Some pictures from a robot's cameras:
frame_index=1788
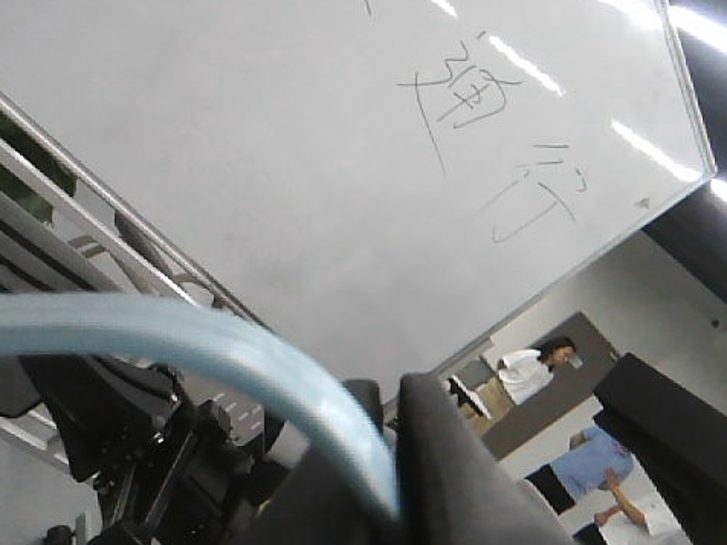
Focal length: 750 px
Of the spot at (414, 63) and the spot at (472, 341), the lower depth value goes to the spot at (414, 63).
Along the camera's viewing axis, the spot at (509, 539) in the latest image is 72 millimetres out.
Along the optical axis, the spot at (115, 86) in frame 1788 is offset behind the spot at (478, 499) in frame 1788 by 917 millimetres.
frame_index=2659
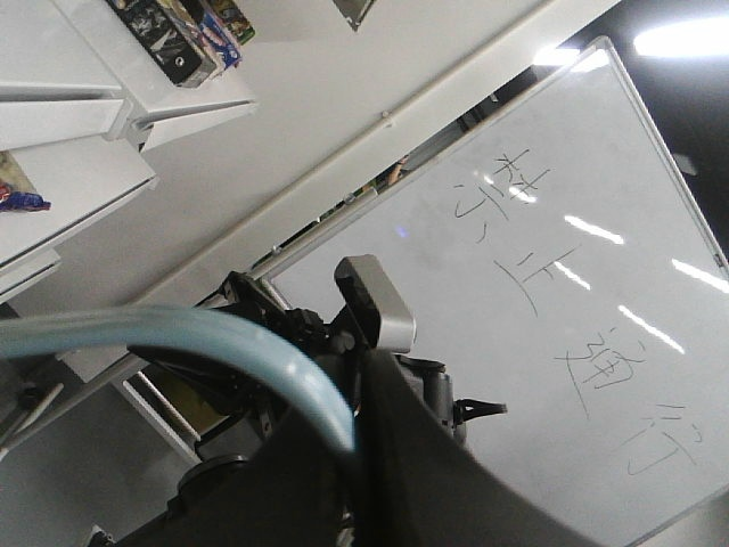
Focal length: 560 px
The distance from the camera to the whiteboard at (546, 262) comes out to 1247 millimetres.
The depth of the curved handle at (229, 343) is 79 millimetres.
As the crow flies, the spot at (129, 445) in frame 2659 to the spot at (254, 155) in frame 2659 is 1049 millimetres.
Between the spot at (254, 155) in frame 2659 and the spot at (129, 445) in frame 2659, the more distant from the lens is the spot at (129, 445) in frame 2659.
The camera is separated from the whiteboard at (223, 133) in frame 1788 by 1079 millimetres.
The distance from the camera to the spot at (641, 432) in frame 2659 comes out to 1346 millimetres.
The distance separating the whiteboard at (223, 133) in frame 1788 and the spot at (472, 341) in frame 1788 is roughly 653 millimetres.
